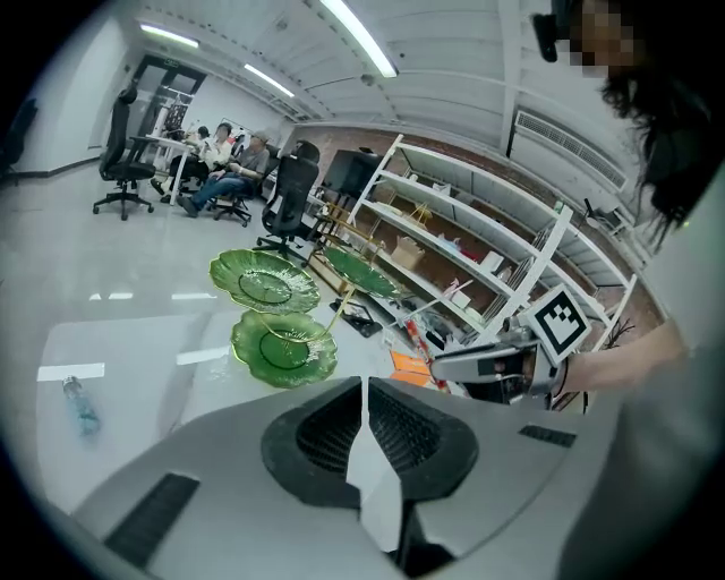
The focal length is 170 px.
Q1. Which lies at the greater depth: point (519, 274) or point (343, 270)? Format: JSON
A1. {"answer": "point (519, 274)"}

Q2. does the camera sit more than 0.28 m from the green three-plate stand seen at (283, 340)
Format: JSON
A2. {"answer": true}

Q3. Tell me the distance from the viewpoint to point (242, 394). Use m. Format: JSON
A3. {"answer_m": 0.24}

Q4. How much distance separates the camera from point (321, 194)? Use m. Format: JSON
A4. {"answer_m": 2.77}

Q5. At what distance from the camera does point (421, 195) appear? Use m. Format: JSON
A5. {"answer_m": 1.73}

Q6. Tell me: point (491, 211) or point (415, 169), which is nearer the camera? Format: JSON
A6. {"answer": "point (491, 211)"}

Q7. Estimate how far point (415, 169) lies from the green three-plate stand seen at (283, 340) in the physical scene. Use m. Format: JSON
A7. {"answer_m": 2.73}

